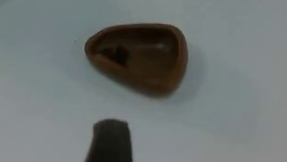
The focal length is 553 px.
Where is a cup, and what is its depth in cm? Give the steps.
Pixel: (139, 58)
Endpoints: (88, 60), (187, 60)
Span in the image = 187 - 88 = 99 px
Actual span: about 8.9 cm
Distance from the camera = focal length * actual span / span in the image = 553 * 8.9 / 99 = 49.7 cm
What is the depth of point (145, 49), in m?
0.527
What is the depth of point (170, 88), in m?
0.482
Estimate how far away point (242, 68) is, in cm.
51.7
